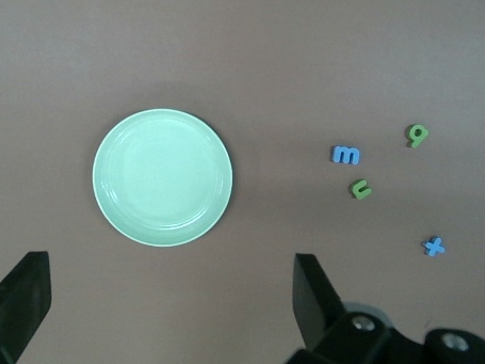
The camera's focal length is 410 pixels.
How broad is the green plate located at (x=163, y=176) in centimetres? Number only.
20.0
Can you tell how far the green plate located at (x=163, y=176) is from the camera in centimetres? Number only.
60.9
